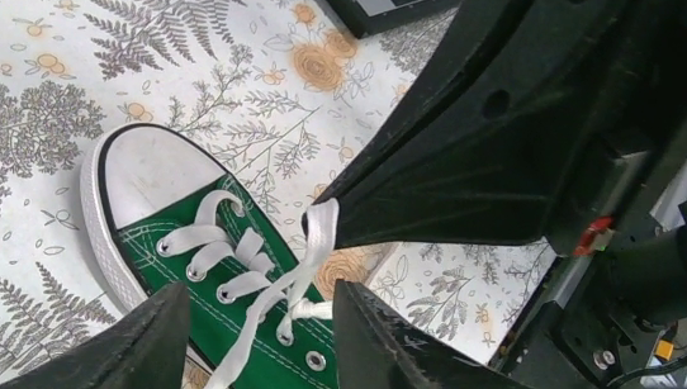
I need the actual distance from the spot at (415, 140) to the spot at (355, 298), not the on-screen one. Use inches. 2.7
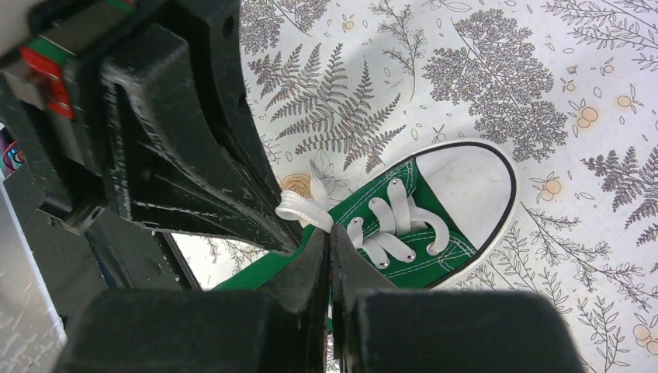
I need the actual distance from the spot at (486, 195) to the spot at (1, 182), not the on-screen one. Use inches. 18.6
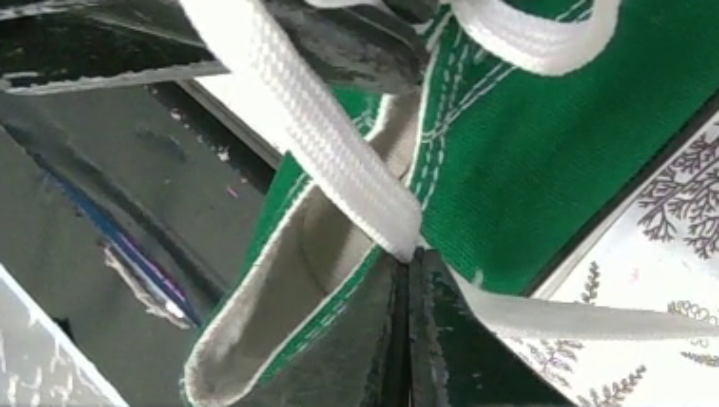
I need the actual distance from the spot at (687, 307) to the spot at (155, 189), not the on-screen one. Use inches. 7.2
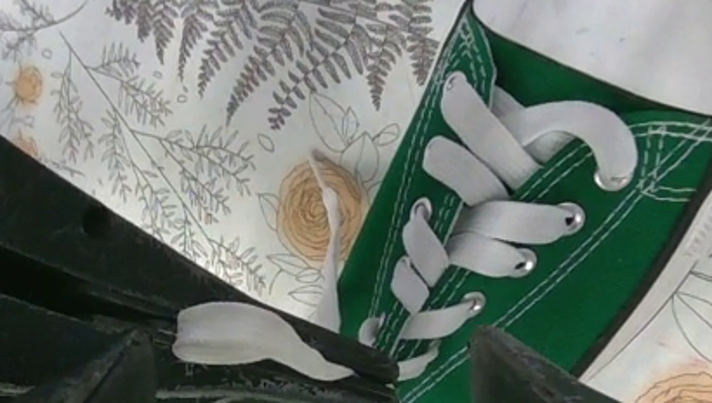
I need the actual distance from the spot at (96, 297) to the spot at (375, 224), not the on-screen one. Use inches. 3.8
